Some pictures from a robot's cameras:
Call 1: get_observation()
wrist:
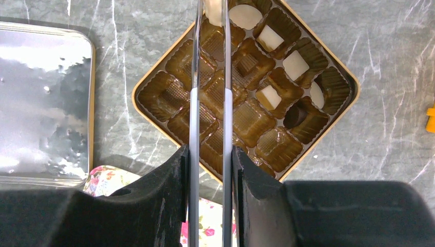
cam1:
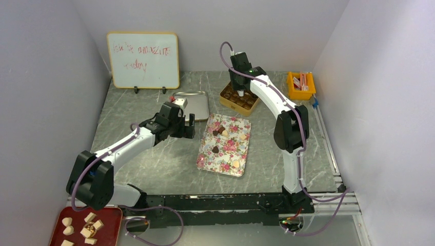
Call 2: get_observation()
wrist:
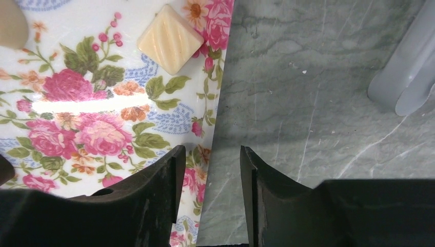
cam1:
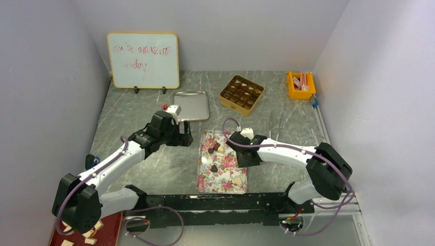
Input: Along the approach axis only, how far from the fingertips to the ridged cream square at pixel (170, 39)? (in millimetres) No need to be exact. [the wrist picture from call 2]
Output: 19 millimetres.
